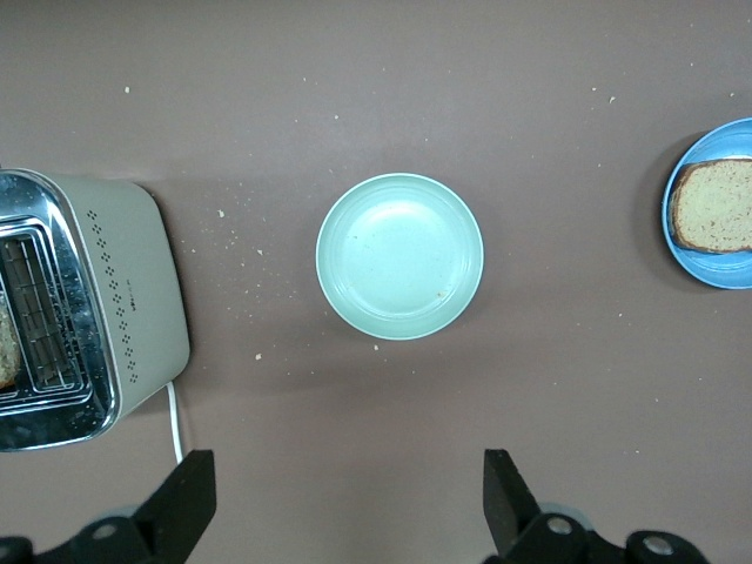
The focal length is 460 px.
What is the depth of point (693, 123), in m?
0.536
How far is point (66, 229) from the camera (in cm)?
38.0
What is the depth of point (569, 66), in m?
0.526
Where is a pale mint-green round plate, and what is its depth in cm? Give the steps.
Position in the image: (401, 243)
Endpoints: (316, 256), (483, 256)
Apparent size = 483 - 316 = 167 px
Real size ≈ 19.9 cm
Depth = focal length * real size / apparent size = 460 * 19.9 / 167 = 54.8 cm
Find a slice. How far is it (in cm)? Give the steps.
Position in the image: (711, 199)
Endpoints: (710, 161), (710, 252)
Apparent size = 252 - 161 = 91 px
Real size ≈ 10.5 cm
Depth = focal length * real size / apparent size = 460 * 10.5 / 91 = 53.1 cm
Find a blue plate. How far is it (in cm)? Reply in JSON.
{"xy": [724, 270], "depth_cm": 55.1}
